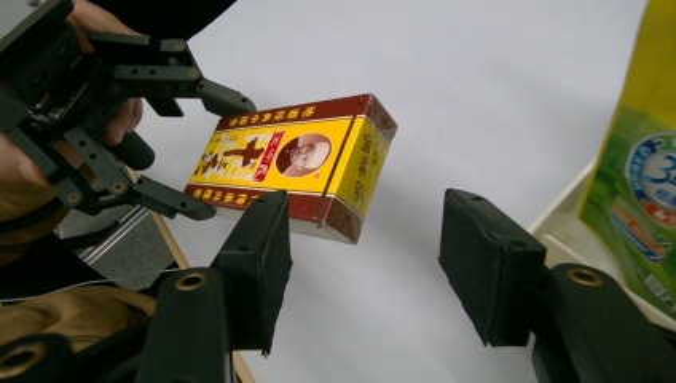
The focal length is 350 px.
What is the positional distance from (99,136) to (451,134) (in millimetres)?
258

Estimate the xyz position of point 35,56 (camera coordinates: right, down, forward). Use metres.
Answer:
(-0.149, -0.066, 0.170)

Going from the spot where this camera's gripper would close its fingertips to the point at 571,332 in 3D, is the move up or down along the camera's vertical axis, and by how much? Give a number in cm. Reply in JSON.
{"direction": "down", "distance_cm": 1.7}

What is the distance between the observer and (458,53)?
34.1 cm

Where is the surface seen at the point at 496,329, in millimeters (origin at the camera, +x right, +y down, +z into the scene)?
(34, 30, 74)

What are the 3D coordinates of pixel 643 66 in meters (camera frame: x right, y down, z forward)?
(0.122, -0.050, 0.138)

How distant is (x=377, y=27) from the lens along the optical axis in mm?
401

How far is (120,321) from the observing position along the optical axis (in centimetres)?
32.2

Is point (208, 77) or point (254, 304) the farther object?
point (208, 77)

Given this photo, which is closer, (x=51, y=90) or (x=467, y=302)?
(x=467, y=302)

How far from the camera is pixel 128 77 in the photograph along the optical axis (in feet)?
0.67

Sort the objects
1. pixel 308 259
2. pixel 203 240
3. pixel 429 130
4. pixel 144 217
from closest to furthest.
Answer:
pixel 308 259
pixel 429 130
pixel 203 240
pixel 144 217

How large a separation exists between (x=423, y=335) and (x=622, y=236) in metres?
0.13

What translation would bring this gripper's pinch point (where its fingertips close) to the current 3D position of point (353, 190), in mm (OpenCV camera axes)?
(-2, -7, 30)

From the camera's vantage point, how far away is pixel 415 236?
0.27 meters

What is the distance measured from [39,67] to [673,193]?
0.30 m

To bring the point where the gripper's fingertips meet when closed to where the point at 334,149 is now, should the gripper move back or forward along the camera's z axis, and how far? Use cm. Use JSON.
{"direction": "forward", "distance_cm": 3.4}

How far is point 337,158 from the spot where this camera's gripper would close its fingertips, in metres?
0.04

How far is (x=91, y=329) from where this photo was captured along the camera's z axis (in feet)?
0.98

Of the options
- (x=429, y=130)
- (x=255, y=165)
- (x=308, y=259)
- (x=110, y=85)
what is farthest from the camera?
(x=429, y=130)

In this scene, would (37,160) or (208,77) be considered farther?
(208,77)

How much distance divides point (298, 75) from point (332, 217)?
309mm

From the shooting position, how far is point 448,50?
1.137ft

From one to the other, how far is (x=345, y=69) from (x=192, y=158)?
0.654 ft

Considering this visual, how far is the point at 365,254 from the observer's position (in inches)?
10.67

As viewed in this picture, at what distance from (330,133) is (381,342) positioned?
15.7 centimetres

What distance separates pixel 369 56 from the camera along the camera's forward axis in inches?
14.99
